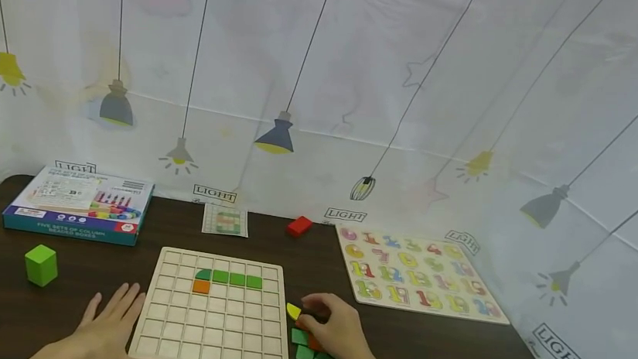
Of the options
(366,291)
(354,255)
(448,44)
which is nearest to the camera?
(448,44)

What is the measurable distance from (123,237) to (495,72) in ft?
2.277

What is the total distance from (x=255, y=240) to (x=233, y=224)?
6.2 centimetres

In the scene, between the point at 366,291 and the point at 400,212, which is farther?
the point at 400,212

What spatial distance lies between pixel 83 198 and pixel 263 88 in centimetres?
41.3

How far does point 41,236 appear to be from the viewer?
59.4cm

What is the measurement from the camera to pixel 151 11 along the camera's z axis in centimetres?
54.0

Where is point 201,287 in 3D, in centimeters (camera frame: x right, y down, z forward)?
(-19.3, 20.0, 61.0)

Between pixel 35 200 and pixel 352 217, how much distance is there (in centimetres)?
63.6

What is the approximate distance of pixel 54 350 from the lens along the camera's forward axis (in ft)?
1.264

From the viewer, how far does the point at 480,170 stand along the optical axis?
2.661 ft

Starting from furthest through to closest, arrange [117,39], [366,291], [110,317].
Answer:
1. [366,291]
2. [117,39]
3. [110,317]

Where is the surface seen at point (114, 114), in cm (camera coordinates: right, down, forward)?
(-38.1, -13.5, 65.7)

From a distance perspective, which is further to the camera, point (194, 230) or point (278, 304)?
point (194, 230)

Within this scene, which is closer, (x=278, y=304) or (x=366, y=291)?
(x=278, y=304)

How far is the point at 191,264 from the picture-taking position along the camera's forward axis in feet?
2.110

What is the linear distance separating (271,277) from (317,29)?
465mm

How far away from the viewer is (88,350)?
0.408m

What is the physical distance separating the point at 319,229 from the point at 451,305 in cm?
28.7

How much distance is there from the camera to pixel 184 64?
598mm

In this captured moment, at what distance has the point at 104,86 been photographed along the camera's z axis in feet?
2.030

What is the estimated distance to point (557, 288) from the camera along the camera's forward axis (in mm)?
724

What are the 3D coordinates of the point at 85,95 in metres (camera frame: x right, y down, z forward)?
(-0.421, -0.170, 0.626)
